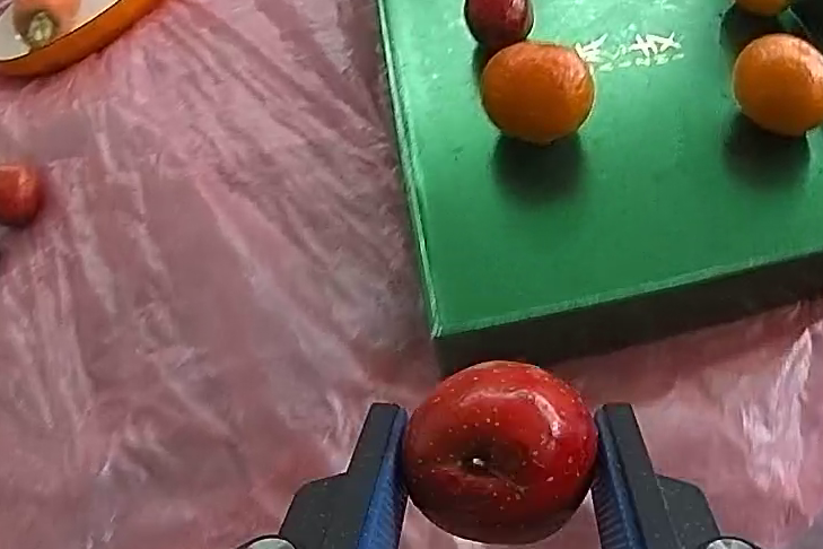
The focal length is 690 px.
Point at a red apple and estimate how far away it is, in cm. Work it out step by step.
Position in the image: (499, 453)
Opposite edges: (402, 452), (596, 452)
Apparent size = 596 − 402 = 194 px
Actual size ≈ 3.0 cm
Depth = focal length × actual size ÷ apparent size = 690 × 3.0 ÷ 194 = 10.7 cm
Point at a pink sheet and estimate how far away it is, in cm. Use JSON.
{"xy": [173, 351], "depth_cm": 23.7}
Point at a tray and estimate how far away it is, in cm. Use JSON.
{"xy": [668, 214], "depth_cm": 26.2}
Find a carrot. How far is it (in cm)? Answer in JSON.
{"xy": [47, 0], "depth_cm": 36.9}
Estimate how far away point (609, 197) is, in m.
0.269
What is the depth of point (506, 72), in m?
0.263
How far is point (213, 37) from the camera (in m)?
0.350
